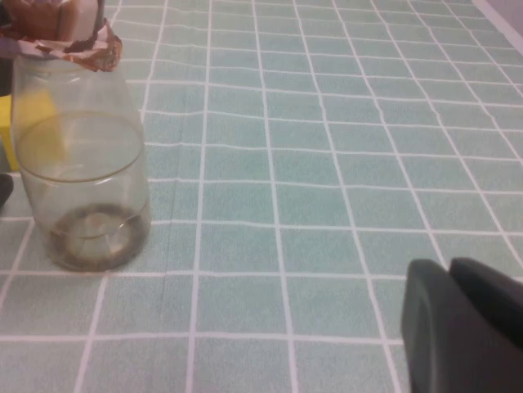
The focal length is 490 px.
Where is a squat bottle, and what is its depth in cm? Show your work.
Position in the image: (82, 163)
Edges: (20, 167), (145, 157)
Apparent span = √((145 − 20)² + (167 − 157)²) = 125 px
Physical span ≈ 6.5 cm
Distance = focal length × physical span / apparent span = 490 × 6.5 / 125 = 25.5 cm
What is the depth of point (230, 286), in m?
0.30
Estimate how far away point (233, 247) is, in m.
0.33
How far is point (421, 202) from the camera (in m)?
0.39
